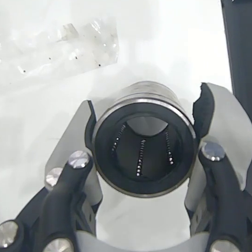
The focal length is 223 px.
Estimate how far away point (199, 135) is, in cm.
10.2
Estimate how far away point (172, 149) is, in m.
0.12
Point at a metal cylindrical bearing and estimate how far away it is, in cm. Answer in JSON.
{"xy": [146, 153], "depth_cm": 12.8}
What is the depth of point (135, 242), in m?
0.18
